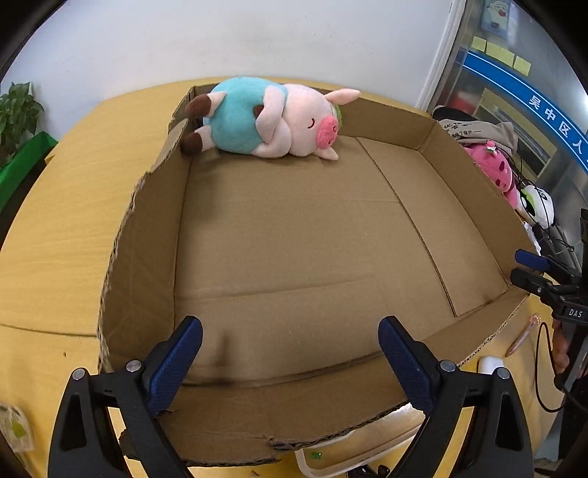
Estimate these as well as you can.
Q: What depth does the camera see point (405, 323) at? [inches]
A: 6.9in, roughly.
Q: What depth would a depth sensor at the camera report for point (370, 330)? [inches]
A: Point (370, 330) sits about 6.6in away.
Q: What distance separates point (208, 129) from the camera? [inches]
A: Approximately 8.2in.
